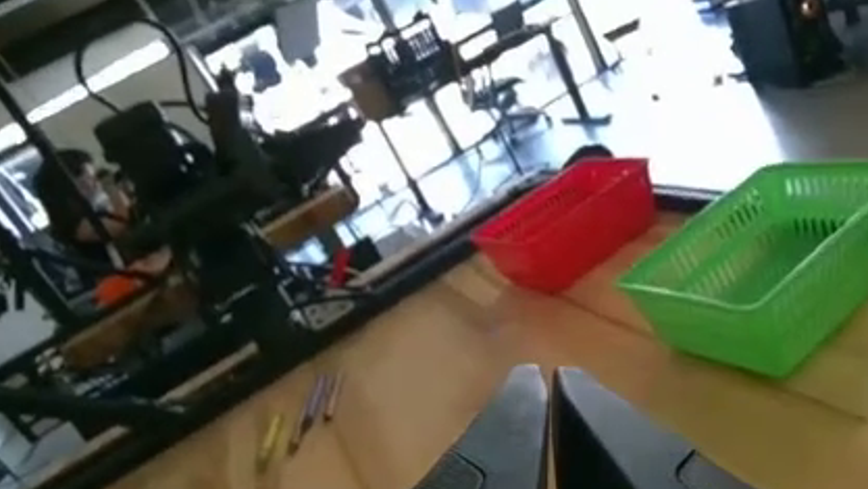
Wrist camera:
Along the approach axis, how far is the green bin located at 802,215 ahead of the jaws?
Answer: 34.3 cm
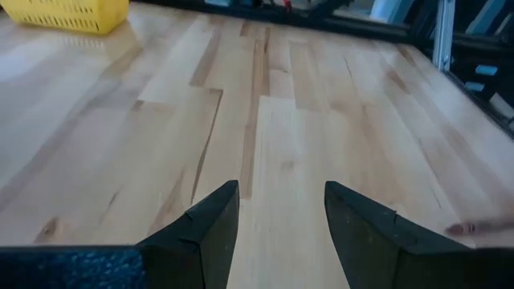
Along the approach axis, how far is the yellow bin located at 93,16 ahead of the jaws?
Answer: 29.6 cm
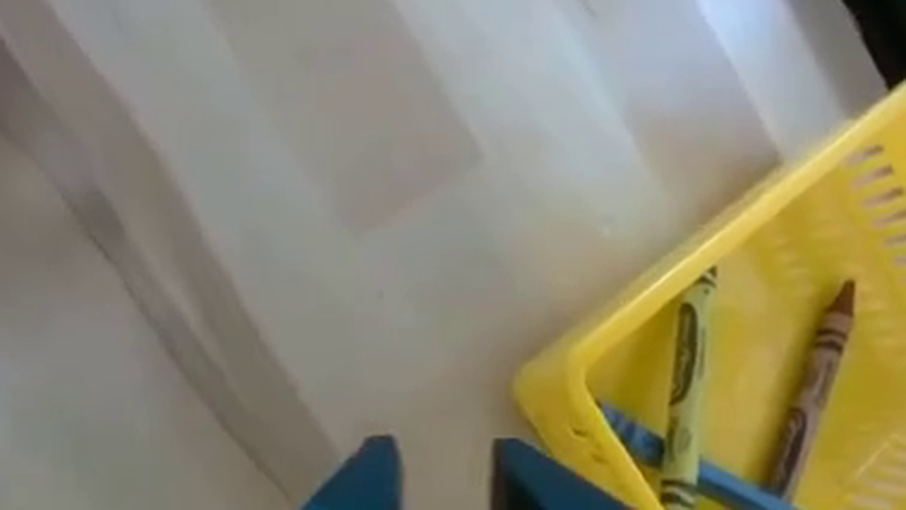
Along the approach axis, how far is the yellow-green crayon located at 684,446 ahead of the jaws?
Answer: 7.8 cm
